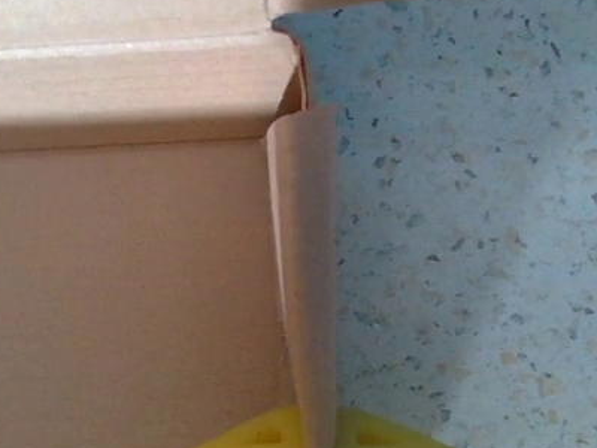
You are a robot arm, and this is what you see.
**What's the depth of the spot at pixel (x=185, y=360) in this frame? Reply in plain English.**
Around 119 mm.

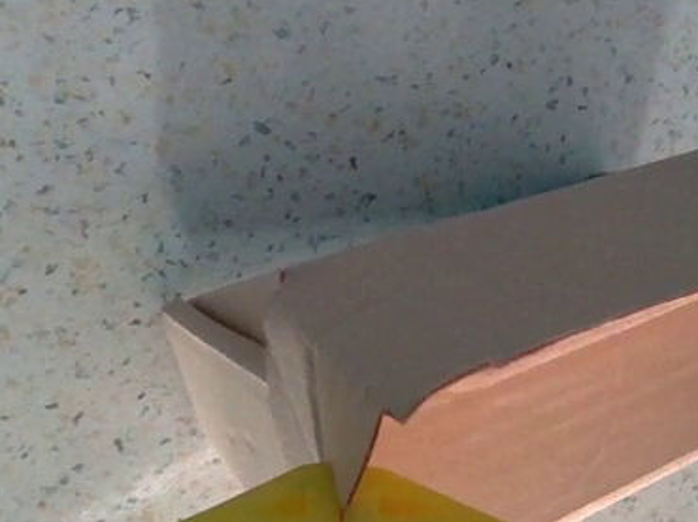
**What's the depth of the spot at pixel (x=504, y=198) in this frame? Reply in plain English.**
Around 239 mm.

